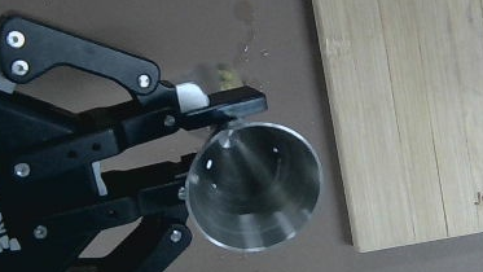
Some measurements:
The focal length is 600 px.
* **the metal jigger at (x=254, y=180) - width:** 5 centimetres
* **measured depth of the metal jigger at (x=254, y=180):** 22 centimetres
